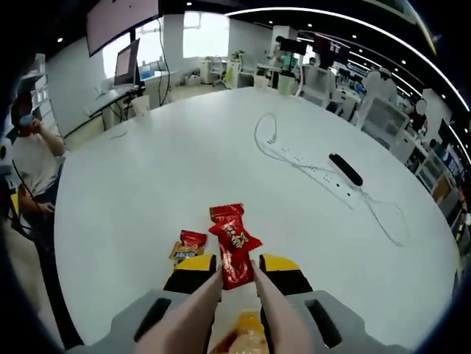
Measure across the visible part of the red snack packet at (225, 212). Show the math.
True span ≈ 3.6 cm
Edge pixels: (209, 215), (244, 210)
Span in pixels = √((244 − 209)² + (215 − 210)²) = 35 px
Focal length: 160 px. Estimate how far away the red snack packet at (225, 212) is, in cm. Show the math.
Depth = focal length × true span / span in pixels = 160 × 3.6 / 35 = 16.5 cm
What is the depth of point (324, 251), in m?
0.195
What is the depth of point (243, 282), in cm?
10.2
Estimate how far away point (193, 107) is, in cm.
52.8
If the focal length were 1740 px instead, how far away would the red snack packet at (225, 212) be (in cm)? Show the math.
Depth = focal length × true span / span in pixels = 1740 × 3.6 / 35 = 179.0 cm
